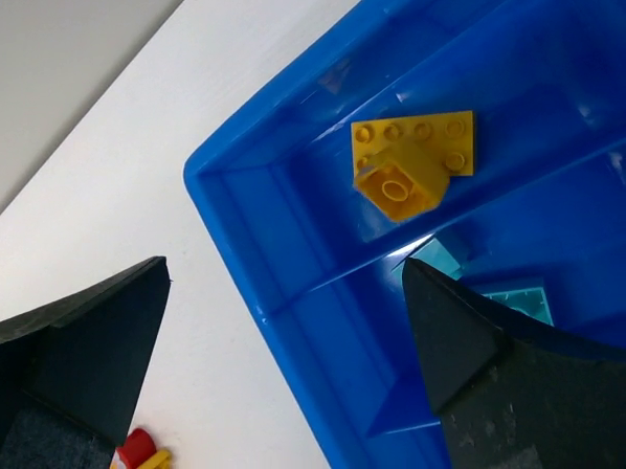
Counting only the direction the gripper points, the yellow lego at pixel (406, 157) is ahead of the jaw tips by 3 inches.
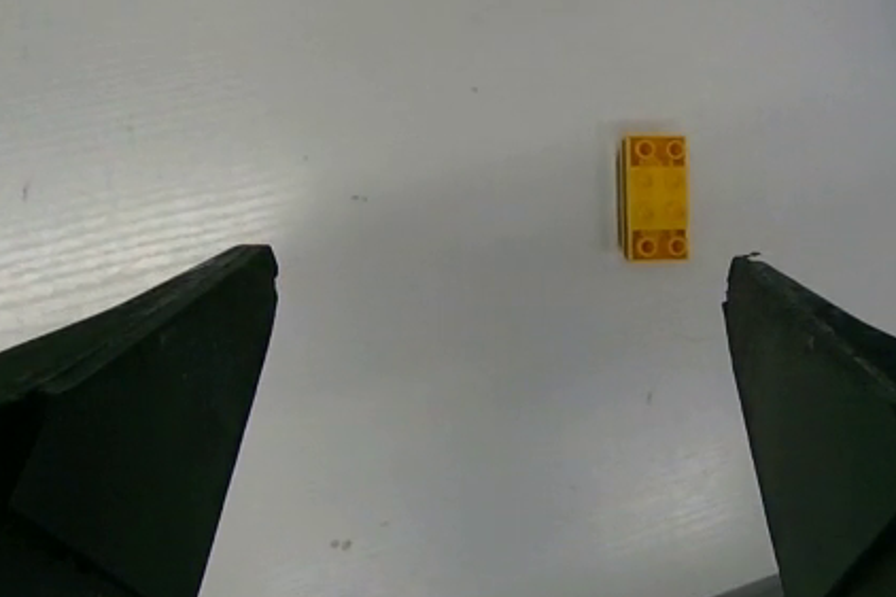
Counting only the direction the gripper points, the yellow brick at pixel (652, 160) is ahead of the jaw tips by 8 inches.
